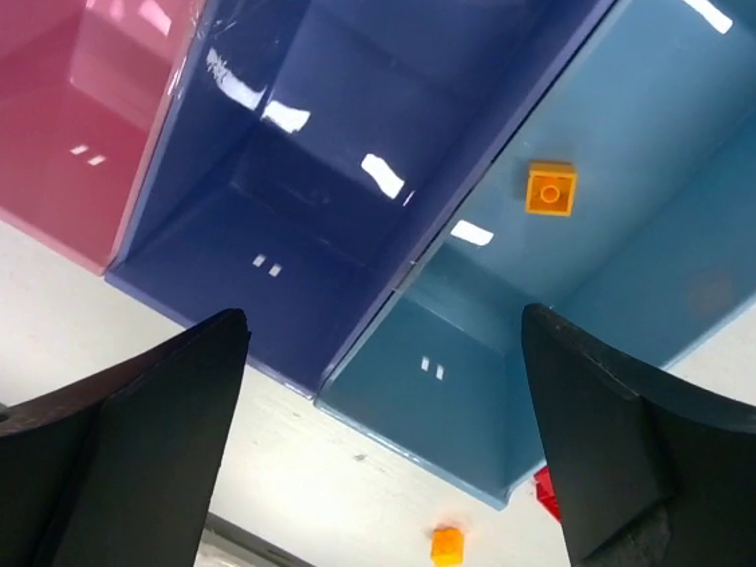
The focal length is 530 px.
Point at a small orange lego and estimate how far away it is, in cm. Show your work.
Position in the image: (552, 181)
Endpoints: (549, 213), (554, 162)
Size in the image = √((554 - 549)² + (213 - 162)²) = 51 px
Physical size ≈ 1.8 cm
Depth = focal length × physical size / size in the image = 530 × 1.8 / 51 = 18.7 cm
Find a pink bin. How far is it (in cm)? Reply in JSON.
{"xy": [87, 10], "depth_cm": 19.3}
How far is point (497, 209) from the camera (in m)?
0.202
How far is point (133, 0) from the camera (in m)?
0.189
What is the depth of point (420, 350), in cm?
20.9
